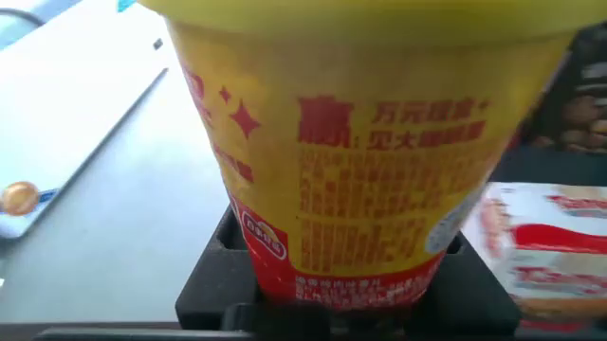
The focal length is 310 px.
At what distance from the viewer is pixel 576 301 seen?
220 mm

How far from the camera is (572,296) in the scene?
0.217 m

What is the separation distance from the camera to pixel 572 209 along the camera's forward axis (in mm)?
210

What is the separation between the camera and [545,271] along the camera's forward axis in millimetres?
206

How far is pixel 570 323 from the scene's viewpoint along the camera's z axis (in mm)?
238

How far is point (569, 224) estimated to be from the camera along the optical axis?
20.3 centimetres

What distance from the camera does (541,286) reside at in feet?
0.707

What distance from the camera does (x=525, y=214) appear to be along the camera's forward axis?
0.211 m

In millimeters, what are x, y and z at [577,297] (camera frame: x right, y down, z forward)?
(194, 87, 217)

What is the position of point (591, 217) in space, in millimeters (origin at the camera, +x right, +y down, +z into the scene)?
(193, 29, 205)

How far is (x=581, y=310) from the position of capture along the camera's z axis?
0.740ft

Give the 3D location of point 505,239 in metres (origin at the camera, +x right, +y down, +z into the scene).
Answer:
(0.134, 0.043, 0.205)
